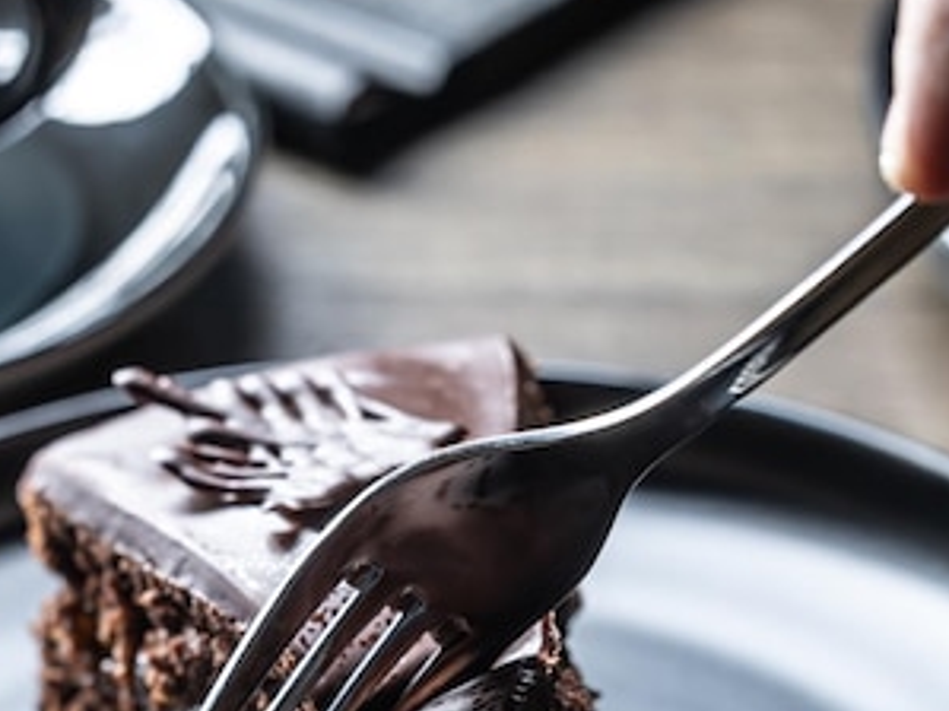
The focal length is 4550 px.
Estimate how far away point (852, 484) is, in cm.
63.5
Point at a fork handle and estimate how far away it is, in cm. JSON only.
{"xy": [798, 315], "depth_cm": 54.0}
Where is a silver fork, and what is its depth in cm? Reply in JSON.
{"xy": [468, 563], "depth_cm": 54.1}
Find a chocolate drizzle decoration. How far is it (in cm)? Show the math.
Location: (284, 436)
Edges: (115, 382), (458, 436)
Span in pixels = sqrt((458 - 115)**2 + (436 - 382)**2) = 347 px
Real span ~ 4.4 cm
Distance from the camera = focal length * real span / span in pixels = 4550 * 4.4 / 347 = 57.7 cm
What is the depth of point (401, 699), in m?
0.546
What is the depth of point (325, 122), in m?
0.774
